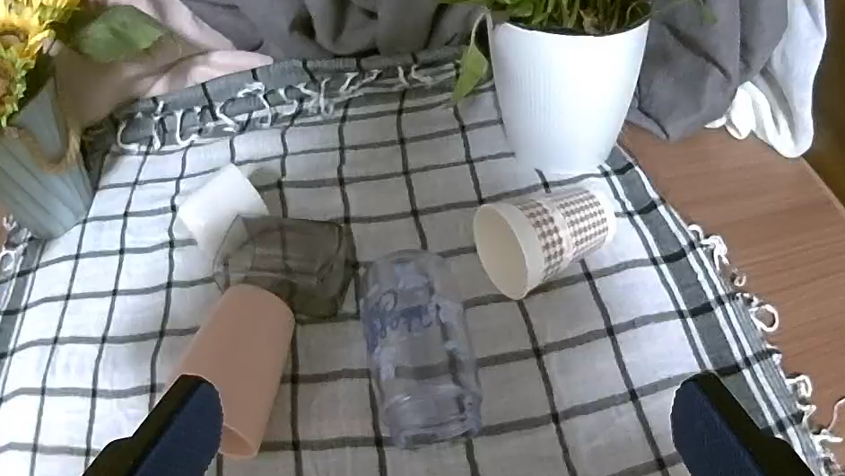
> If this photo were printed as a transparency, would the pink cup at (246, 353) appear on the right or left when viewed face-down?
Right.
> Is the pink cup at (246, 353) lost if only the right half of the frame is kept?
Yes.
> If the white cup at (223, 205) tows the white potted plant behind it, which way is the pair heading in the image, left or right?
Left.
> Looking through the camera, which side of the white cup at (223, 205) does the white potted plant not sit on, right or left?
Left.
